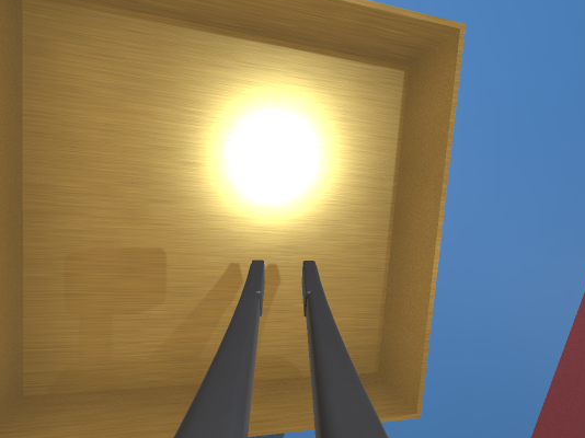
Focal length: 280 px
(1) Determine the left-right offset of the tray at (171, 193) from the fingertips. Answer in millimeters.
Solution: 74 mm to the left
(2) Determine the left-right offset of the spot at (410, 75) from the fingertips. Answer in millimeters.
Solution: 93 mm to the right
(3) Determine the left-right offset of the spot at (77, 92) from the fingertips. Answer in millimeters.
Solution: 124 mm to the left
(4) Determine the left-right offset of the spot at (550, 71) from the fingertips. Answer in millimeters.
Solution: 229 mm to the right
